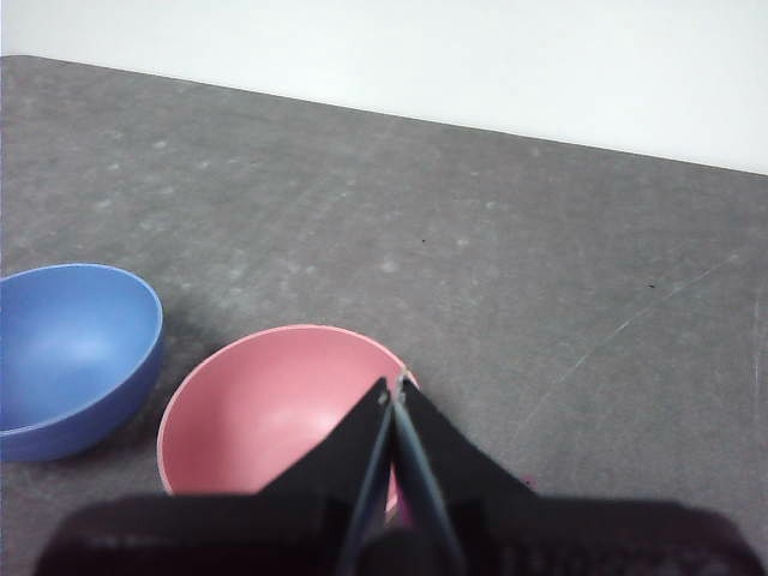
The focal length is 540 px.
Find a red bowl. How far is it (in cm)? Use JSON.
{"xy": [270, 409], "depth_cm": 37.0}
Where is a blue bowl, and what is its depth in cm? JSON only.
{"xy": [66, 353], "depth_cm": 40.9}
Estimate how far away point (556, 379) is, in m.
0.43
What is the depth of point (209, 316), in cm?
46.6
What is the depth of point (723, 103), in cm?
67.5
